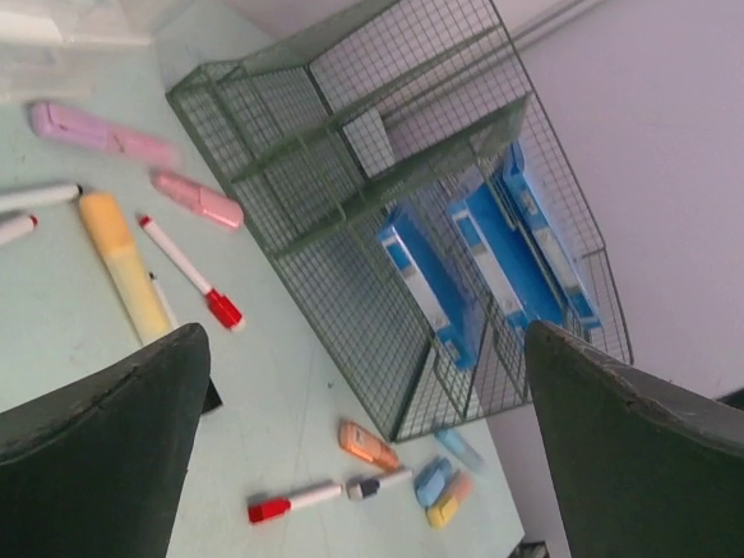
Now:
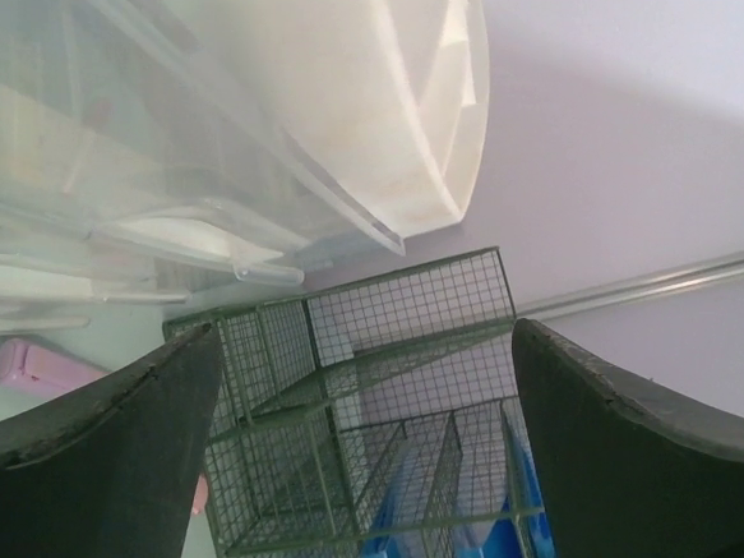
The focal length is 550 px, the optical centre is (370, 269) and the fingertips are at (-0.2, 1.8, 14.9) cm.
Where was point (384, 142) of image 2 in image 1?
out of view
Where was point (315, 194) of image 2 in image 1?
out of view
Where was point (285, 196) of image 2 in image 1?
out of view
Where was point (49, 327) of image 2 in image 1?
[63, 94]
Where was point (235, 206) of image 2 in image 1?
out of view
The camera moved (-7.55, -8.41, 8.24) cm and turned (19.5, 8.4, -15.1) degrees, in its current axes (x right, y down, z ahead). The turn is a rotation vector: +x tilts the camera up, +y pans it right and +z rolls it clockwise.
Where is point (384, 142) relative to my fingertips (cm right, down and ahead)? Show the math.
Same point in image 1: out of view, so can't triangulate
Estimated depth ≈ 14.9 cm
Right of the camera = (x - centre x) * depth / focal length = (384 - 370) * 14.9 / 550 = 0.4 cm
Down from the camera = (y - centre y) * depth / focal length = (142 - 269) * 14.9 / 550 = -3.4 cm
From the fingertips = (right, down, depth) - fingertips = (0.4, -3.4, 14.9) - (-0.2, 1.8, 14.9) = (0.6, -5.2, 0.0) cm
Would the fingertips close on that exact spot? no
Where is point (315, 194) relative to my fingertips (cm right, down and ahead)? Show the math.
Same point in image 1: out of view, so can't triangulate
Estimated depth ≈ 16.9 cm
Right of the camera = (x - centre x) * depth / focal length = (315 - 370) * 16.9 / 550 = -1.7 cm
Down from the camera = (y - centre y) * depth / focal length = (194 - 269) * 16.9 / 550 = -2.3 cm
From the fingertips = (right, down, depth) - fingertips = (-1.7, -2.3, 16.9) - (-0.2, 1.8, 14.9) = (-1.5, -4.1, 2.0) cm
Would the fingertips close on that exact spot? no
